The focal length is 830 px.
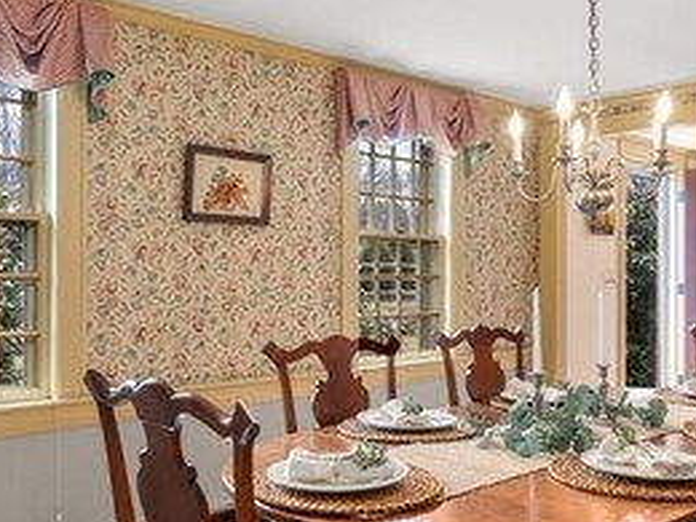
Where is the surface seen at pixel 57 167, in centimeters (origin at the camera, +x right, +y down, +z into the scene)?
(-108, -35, 323)

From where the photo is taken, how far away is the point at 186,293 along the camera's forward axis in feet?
11.8

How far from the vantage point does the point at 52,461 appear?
324 cm

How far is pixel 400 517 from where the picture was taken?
1635mm

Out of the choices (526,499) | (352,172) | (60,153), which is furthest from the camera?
(352,172)

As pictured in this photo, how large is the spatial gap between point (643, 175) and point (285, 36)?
3308 millimetres

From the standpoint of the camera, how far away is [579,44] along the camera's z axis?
3.82 m

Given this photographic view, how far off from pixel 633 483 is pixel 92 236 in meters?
2.31

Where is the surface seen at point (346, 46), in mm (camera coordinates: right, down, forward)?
(5, -1012, 3968)

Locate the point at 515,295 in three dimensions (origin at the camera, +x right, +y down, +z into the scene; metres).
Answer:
(1.05, 0.22, 5.13)

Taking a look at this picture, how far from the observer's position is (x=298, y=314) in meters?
4.02

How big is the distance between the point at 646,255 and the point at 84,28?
4.43m

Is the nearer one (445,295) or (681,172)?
(445,295)

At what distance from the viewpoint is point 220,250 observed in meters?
3.73

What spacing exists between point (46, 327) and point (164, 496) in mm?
1969

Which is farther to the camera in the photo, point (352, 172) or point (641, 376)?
point (641, 376)

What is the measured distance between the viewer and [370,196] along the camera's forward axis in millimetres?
4499

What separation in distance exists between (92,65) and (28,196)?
0.56 m

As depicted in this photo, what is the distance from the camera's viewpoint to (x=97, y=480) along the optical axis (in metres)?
3.34

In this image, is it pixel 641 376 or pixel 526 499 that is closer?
pixel 526 499

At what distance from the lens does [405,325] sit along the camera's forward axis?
465 centimetres

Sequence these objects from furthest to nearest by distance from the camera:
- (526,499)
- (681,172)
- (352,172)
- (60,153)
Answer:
(681,172) > (352,172) > (60,153) > (526,499)

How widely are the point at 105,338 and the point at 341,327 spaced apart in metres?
1.22
